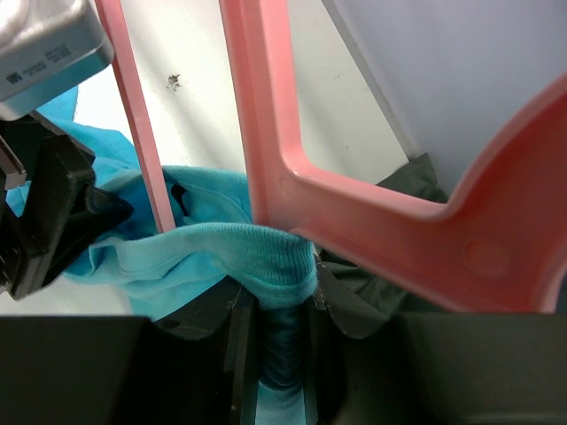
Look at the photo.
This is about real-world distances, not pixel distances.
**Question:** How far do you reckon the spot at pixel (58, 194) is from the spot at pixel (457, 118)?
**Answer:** Around 0.496 metres.

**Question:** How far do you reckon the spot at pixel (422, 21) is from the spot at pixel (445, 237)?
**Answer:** Around 0.491 metres.

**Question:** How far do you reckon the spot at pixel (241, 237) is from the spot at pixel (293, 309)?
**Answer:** Around 0.023 metres.

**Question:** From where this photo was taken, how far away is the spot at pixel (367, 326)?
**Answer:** Around 0.065 metres.

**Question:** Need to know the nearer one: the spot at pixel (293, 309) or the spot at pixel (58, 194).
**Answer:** The spot at pixel (293, 309).

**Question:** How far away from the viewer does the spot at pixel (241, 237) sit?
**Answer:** Around 0.086 metres.

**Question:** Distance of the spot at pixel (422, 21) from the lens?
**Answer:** Around 0.446 metres.

